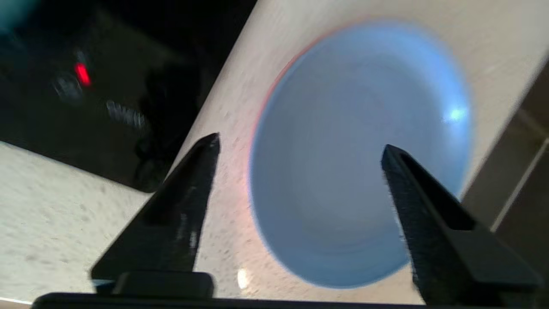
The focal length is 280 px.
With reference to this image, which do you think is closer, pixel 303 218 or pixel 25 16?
pixel 25 16

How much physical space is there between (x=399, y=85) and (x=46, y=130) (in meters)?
0.259

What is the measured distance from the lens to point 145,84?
0.178m

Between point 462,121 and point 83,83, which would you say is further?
point 462,121

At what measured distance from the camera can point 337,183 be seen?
0.248m

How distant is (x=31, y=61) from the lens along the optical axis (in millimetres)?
155

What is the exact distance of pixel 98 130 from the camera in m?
0.175

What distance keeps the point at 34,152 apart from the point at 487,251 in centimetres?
22.7

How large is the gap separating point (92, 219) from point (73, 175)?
1.29 inches

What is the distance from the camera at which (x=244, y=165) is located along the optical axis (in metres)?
0.218

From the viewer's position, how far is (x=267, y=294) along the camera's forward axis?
25.1cm

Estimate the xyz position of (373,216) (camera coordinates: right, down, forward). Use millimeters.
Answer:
(93, 55, 263)

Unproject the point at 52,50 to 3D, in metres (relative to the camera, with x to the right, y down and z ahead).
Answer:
(-0.127, -0.061, 0.158)

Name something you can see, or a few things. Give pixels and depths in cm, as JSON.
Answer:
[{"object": "blue-grey plate", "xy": [360, 150], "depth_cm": 24.7}]

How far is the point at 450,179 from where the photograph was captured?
0.843ft

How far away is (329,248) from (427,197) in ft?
0.551

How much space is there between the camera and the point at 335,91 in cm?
22.5
